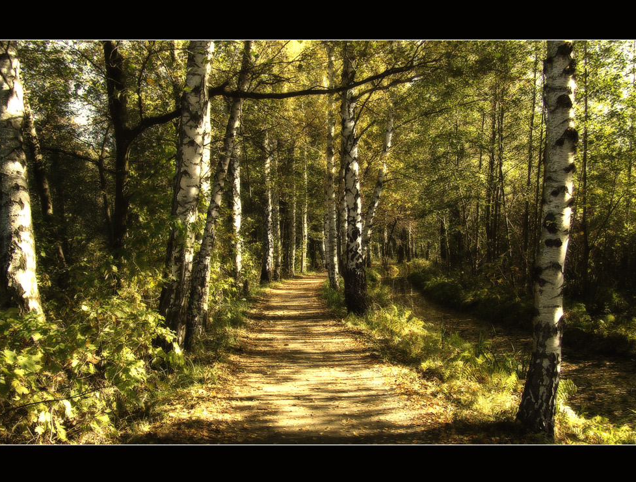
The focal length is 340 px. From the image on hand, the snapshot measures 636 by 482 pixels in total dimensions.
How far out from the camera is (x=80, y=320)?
3711 millimetres

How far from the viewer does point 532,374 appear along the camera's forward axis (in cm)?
395

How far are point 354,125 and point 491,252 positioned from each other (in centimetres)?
1015

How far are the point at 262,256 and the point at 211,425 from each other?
16278 mm

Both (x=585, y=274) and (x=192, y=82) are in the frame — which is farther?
(x=585, y=274)

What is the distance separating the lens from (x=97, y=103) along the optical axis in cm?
942

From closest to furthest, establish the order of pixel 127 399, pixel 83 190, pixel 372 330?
pixel 127 399
pixel 372 330
pixel 83 190

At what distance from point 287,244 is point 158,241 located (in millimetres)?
23786

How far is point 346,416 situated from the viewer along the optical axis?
4.45 meters

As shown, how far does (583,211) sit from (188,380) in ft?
41.0

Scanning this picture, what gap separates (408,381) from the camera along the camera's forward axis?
5645 mm

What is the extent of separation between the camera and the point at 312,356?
6.95 meters

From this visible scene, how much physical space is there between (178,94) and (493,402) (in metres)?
7.87

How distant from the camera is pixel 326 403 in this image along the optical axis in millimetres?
4836

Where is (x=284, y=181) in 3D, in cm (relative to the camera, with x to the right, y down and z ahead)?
(-175, -308, 1749)

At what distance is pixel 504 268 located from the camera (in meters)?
14.3

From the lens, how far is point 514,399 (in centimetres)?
483

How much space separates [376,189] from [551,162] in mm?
11536

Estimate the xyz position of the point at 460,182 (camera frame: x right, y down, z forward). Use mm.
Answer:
(6329, -2597, 14955)

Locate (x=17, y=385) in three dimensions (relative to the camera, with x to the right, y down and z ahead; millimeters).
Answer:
(-2502, 1200, 2773)

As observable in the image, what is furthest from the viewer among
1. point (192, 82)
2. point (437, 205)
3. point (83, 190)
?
point (437, 205)

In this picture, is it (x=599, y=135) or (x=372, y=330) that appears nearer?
(x=372, y=330)

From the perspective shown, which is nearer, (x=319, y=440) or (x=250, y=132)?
(x=319, y=440)
